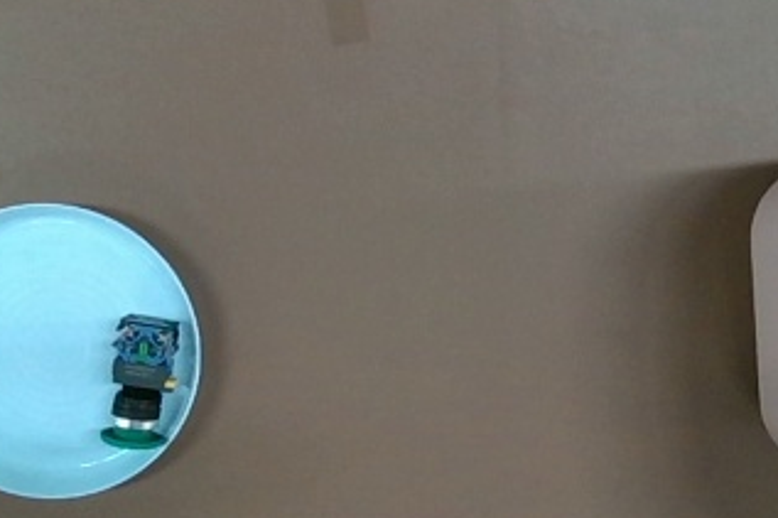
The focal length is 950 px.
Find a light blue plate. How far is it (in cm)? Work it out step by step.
Position in the image: (11, 310)
Opposite edges: (47, 204), (47, 497)
Size in pixels = 497 − 204 = 293 px
Real size ≈ 18.2 cm
Depth = focal length × real size ÷ size in pixels = 950 × 18.2 ÷ 293 = 59.0 cm
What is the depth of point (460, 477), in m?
0.62
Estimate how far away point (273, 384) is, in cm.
60.9
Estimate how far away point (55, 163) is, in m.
0.59
